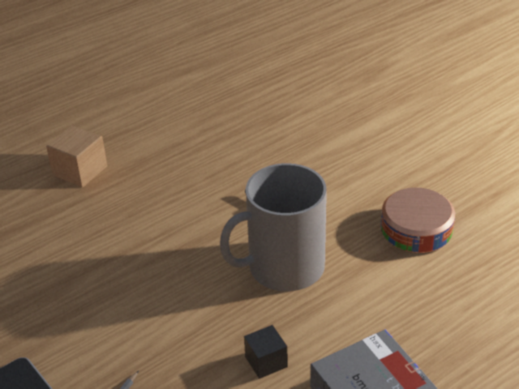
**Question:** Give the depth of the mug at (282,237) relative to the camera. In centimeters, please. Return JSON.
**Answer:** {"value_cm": 100.8}

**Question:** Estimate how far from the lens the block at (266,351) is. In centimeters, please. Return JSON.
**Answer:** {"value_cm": 95.3}

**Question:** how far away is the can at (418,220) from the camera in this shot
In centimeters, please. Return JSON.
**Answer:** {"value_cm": 109.3}

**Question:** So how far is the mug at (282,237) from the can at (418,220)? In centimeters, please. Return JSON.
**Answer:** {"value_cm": 18.1}

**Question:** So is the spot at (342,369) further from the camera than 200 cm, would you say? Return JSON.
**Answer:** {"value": false}

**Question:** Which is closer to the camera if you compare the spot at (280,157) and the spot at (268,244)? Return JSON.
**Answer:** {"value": "spot at (268,244)"}

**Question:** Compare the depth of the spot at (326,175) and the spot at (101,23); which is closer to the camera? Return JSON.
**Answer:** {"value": "spot at (326,175)"}

